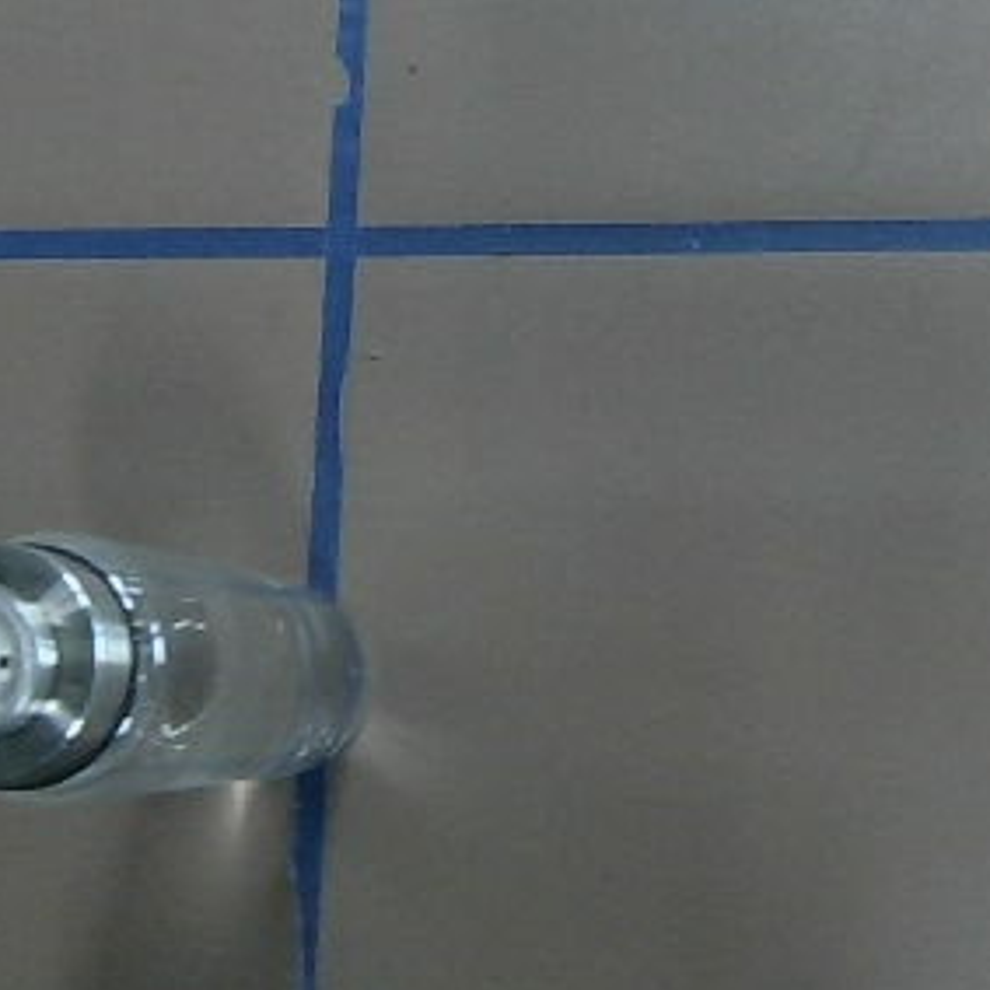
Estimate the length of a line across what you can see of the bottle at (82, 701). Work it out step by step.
Real size ≈ 5.6 cm
Edge pixels: (82, 536), (82, 795)
Size in the image = 795 - 536 = 259 px
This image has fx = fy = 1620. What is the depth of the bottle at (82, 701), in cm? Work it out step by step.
Distance = focal length × real size / size in the image = 1620 × 5.6 / 259 = 35.0 cm
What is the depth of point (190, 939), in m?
0.487
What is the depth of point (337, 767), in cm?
49.1
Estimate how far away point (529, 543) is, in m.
0.495
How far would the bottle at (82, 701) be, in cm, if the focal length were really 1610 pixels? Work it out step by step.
Distance = focal length × real size / size in the image = 1610 × 5.6 / 259 = 34.8 cm
